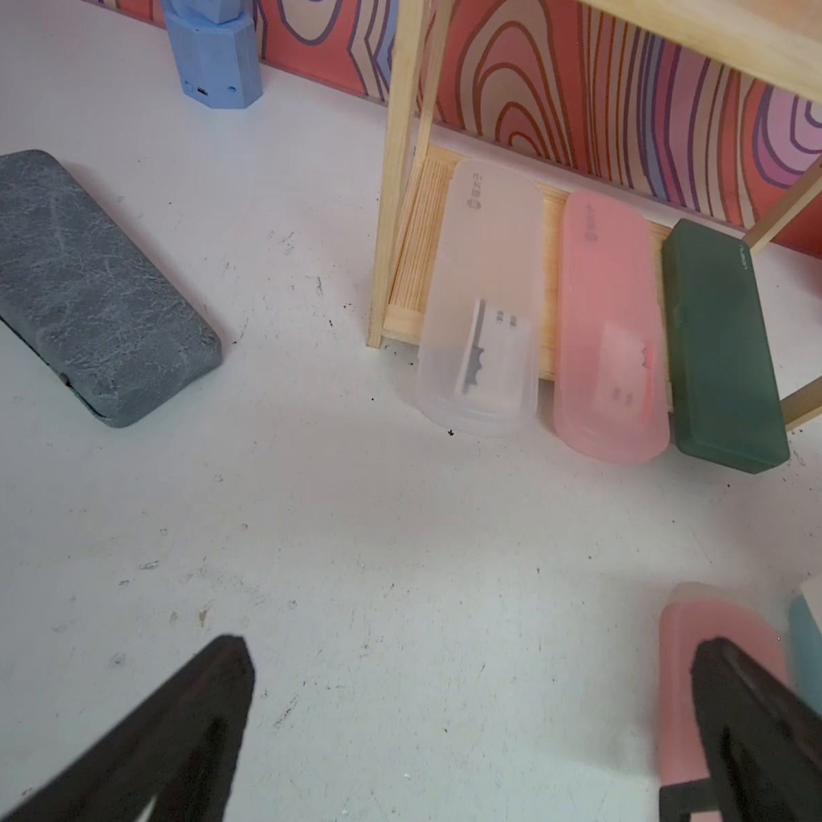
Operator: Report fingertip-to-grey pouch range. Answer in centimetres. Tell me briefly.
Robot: roughly 28.6 cm
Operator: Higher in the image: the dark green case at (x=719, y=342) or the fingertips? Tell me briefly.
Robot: In the image, the dark green case at (x=719, y=342) appears higher than the fingertips.
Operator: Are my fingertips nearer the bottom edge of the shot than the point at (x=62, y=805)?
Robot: No.
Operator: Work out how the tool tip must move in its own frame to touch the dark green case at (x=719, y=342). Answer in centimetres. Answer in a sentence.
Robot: In the end effector's own frame, reaching the dark green case at (x=719, y=342) takes a move of 17.5 cm to the right, 2.5 cm down and 25.4 cm forward.
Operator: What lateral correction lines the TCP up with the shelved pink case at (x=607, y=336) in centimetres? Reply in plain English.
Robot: 8.9 cm to the right to line up with the shelved pink case at (x=607, y=336).
